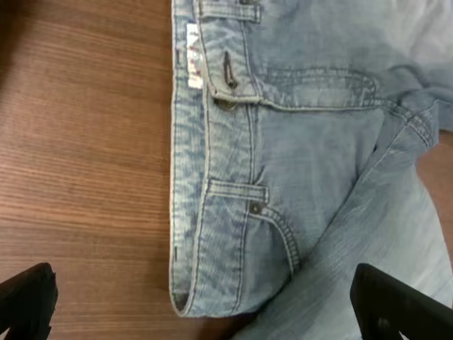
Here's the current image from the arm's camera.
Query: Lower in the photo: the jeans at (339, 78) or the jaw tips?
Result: The jaw tips.
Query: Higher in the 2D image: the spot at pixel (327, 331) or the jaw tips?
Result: The jaw tips.
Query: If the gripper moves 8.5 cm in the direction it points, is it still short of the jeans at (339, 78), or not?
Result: Yes.
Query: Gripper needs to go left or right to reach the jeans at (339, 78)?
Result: Right.
